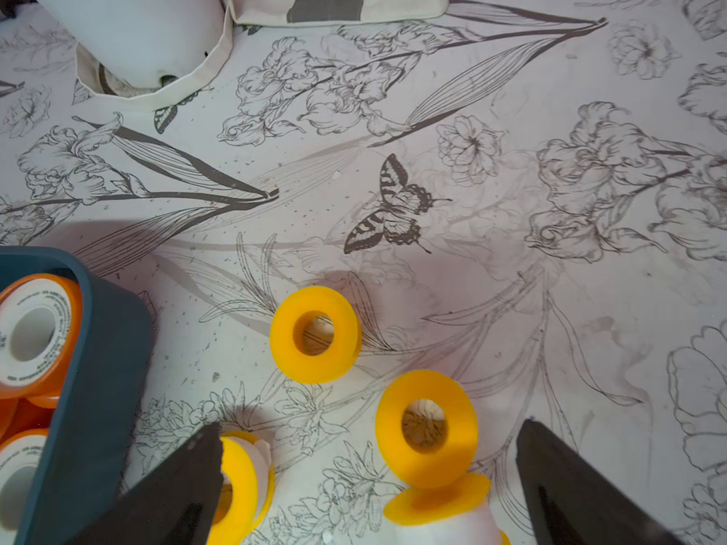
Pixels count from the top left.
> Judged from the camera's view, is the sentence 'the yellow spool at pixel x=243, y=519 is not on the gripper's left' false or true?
false
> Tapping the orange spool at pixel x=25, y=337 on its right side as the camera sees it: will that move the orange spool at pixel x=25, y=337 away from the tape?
yes
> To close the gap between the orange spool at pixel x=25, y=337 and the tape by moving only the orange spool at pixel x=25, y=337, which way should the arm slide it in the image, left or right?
right
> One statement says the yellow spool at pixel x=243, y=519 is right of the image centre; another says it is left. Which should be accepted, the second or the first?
the second
